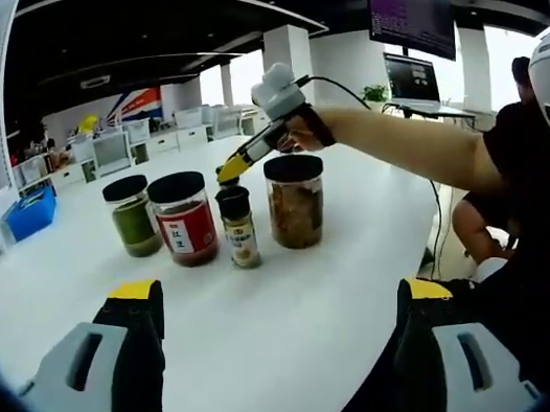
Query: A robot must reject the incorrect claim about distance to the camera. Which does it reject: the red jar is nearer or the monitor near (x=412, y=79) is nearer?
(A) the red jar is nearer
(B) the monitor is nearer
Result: B
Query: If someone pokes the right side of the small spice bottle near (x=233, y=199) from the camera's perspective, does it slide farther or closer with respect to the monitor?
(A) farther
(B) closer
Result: A
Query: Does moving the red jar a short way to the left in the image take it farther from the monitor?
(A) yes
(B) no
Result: A
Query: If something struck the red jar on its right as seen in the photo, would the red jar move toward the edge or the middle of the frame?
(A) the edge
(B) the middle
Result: A
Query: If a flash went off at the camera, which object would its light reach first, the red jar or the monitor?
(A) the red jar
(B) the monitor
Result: A
